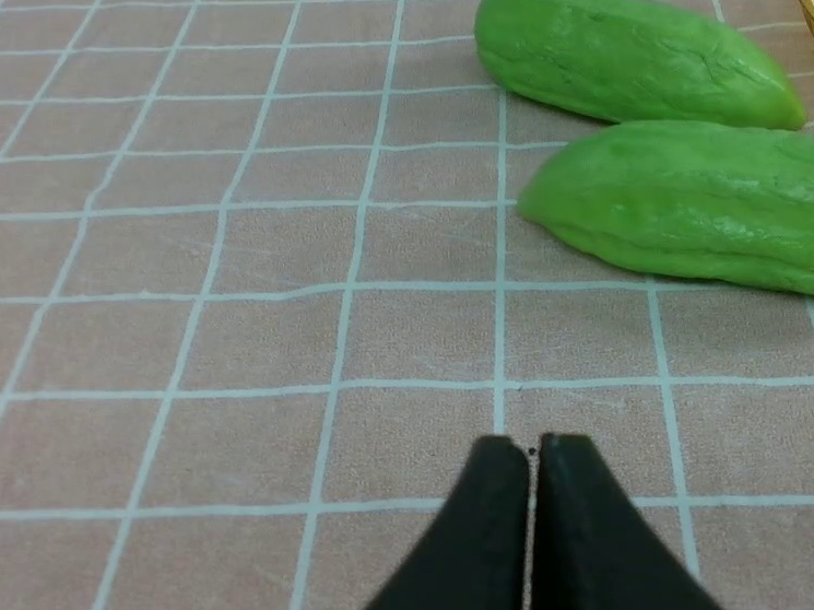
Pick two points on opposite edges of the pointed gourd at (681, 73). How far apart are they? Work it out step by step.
True span ≈ 12.5 cm
Edges: (475, 23), (802, 103)
Span in the image = √((802 - 475)² + (103 - 23)²) = 337 px
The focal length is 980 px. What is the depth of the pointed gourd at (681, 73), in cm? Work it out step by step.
Depth = focal length × true span / span in the image = 980 × 12.5 / 337 = 36.4 cm
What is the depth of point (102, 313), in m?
0.306
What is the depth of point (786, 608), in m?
0.229
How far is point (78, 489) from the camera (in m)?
0.258
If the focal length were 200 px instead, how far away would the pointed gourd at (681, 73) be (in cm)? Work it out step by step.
Depth = focal length × true span / span in the image = 200 × 12.5 / 337 = 7.4 cm
